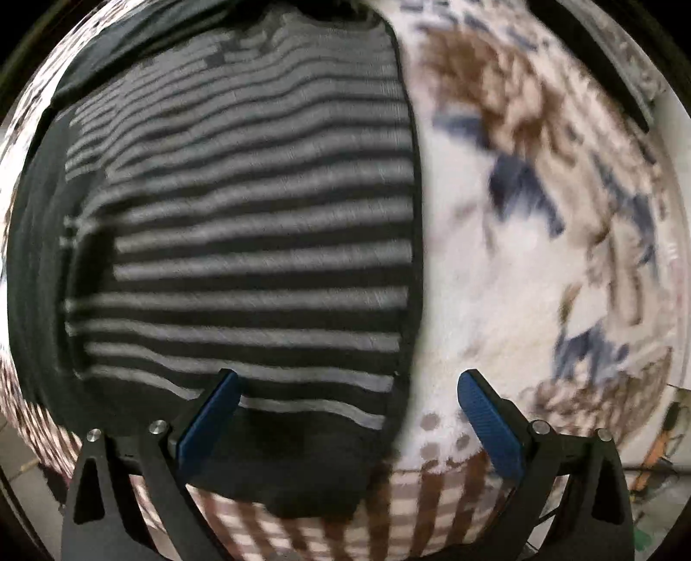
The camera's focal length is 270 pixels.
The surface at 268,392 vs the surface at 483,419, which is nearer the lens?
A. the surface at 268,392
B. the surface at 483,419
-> B
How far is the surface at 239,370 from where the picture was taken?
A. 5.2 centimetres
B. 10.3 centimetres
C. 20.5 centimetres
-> B
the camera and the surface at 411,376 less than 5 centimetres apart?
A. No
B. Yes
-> A
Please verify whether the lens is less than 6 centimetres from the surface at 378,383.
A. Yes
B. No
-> B
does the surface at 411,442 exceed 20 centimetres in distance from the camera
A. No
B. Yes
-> A
